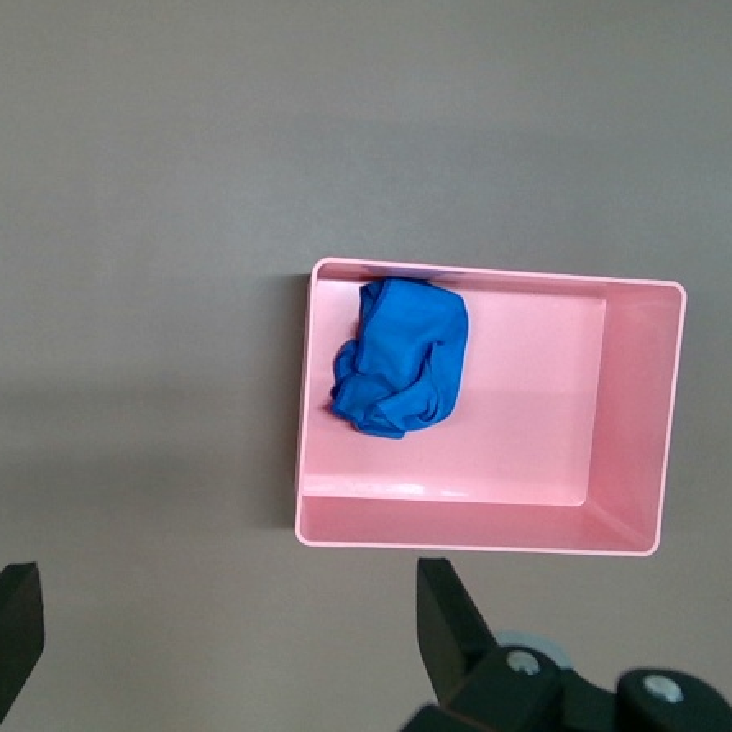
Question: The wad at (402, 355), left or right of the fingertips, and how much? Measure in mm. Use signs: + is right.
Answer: 135

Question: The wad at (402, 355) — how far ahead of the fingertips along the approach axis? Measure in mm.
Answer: 421

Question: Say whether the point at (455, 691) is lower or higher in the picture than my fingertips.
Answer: lower

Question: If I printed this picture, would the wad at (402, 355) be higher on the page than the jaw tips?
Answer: yes

